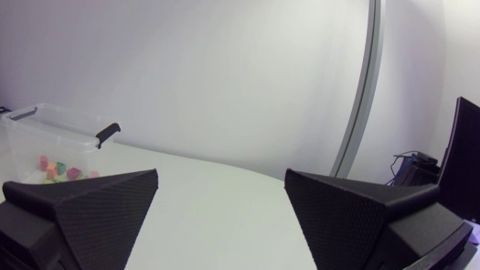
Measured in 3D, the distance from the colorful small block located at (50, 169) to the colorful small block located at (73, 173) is 63 mm.
